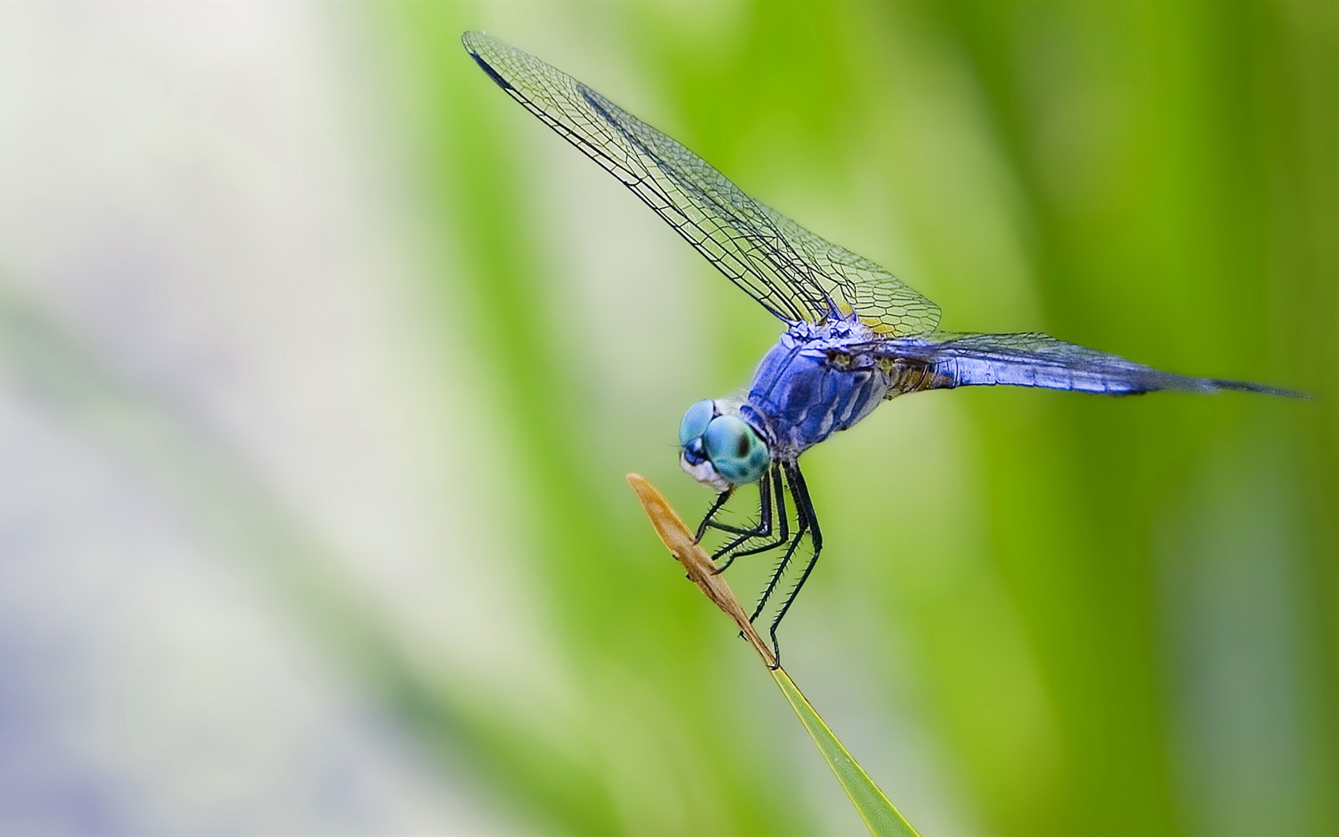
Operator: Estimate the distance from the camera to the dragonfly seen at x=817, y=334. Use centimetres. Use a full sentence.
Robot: The z-distance from the camera to the dragonfly seen at x=817, y=334 is 10.6cm.
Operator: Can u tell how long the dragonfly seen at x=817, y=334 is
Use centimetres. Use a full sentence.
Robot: Along its longest axis, the dragonfly seen at x=817, y=334 measures 5.9cm.
